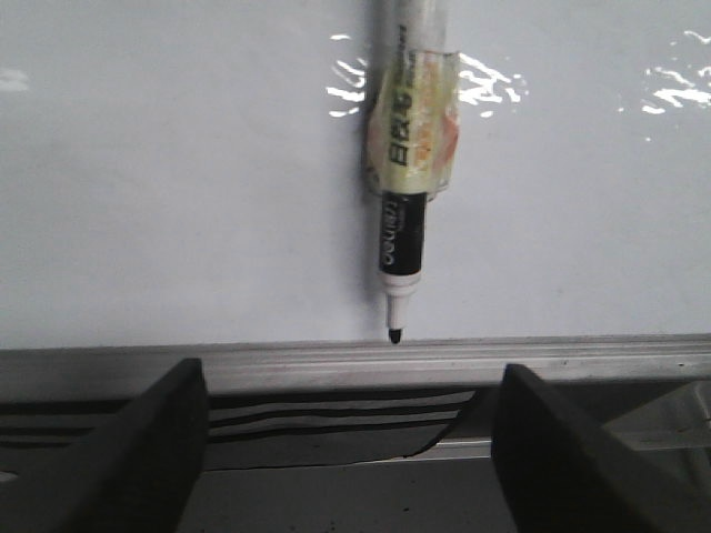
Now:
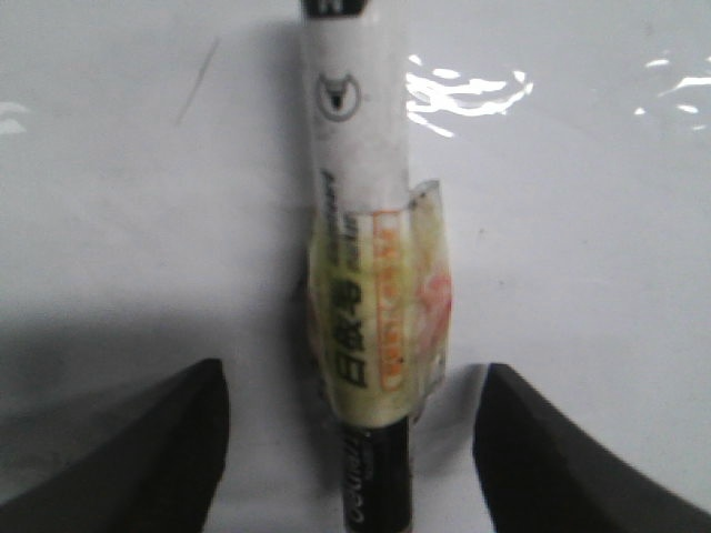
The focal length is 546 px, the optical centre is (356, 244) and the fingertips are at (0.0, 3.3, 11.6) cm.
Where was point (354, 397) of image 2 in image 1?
[398, 172]
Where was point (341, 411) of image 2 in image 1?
[388, 184]
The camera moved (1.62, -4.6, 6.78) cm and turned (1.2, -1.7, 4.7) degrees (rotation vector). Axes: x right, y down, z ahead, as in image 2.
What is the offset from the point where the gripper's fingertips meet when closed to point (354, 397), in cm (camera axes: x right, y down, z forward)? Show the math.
Match in image 1: (398, 172)
Lens distortion: small
Without the rotation = (398, 172) rotated by (-1.2, 1.7, -4.7) degrees = (409, 180)
Shift in y = 180 - 397 = -217 px
Pixels from centre = 180 - 244 = -64 px
Depth = (focal length × move down - pixels from centre × move ahead) / shift = (546 × (-4.6) - (-64) × 6.78) / (-217) = (-2511.6 - (-433.92)) / (-217) = -2077.68 / (-217) = 9.6 cm
Right of the camera = (x - centre x) × depth / focal length = (354 - 356) × 9.6 / 546 = 0.0 cm
Down from the camera = (y - centre y) × depth / focal length = (397 - 244) × 9.6 / 546 = 2.7 cm
Offset = (right, down, depth) - fingertips = (0.0, 2.7, 9.6) - (0.0, 3.3, 11.6) = (0.0, -0.6, -2.0) cm
Would the fingertips close on that exact spot? maybe
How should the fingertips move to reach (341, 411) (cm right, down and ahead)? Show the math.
Match in image 1: (388, 184)
Lens distortion: small
Without the rotation = (388, 184) rotated by (-1.2, 1.7, -4.7) degrees = (400, 192)
Shift in y = 192 - 411 = -219 px
Pixels from centre = 192 - 244 = -52 px
Depth = (focal length × move down - pixels from centre × move ahead) / shift = (546 × (-4.6) - (-52) × 6.78) / (-219) = (-2511.6 - (-352.56)) / (-219) = -2159.04 / (-219) = 9.9 cm
Right of the camera = (x - centre x) × depth / focal length = (341 - 356) × 9.9 / 546 = -0.3 cm
Down from the camera = (y - centre y) × depth / focal length = (411 - 244) × 9.9 / 546 = 3.0 cm
Offset = (right, down, depth) - fingertips = (-0.3, 3.0, 9.9) - (0.0, 3.3, 11.6) = (-0.3, -0.3, -1.7) cm
Would the fingertips close on that exact spot? yes
